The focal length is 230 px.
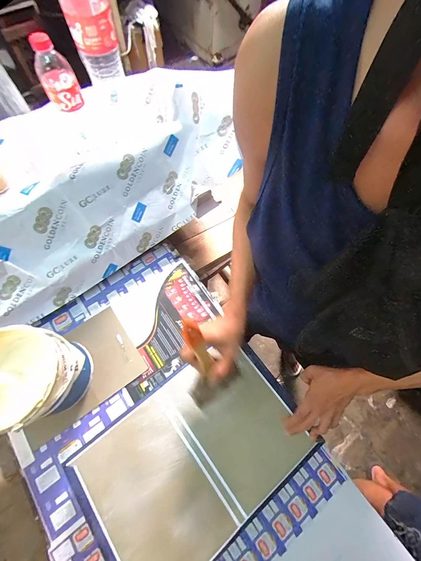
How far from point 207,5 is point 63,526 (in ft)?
9.516

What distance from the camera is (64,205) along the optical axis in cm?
54.9

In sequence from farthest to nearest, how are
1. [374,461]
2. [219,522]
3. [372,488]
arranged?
1. [374,461]
2. [372,488]
3. [219,522]

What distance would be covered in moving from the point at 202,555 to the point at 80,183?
2.533 ft

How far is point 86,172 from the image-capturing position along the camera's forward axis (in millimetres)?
541

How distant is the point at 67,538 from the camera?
483 millimetres

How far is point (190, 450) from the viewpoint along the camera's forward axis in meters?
0.471

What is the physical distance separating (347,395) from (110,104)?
0.920m

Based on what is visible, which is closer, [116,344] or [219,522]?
[219,522]

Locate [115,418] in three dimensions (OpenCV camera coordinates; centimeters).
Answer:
(-22.7, 33.2, 56.3)

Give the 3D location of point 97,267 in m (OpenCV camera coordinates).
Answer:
(-0.303, -0.035, 0.629)

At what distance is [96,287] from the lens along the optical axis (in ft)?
2.185

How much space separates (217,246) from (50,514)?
841 millimetres

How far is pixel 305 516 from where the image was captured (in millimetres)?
519

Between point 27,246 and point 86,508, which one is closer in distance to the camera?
point 86,508

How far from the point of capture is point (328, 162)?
190mm

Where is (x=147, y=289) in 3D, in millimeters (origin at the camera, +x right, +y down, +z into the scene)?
(-186, 27, 694)

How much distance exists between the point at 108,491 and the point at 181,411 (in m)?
0.182

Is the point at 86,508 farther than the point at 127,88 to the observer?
No

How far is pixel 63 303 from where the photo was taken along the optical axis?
0.629m

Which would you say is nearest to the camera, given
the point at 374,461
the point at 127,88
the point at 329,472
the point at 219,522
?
the point at 219,522

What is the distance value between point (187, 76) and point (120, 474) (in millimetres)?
900

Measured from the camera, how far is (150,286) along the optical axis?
69.6 centimetres
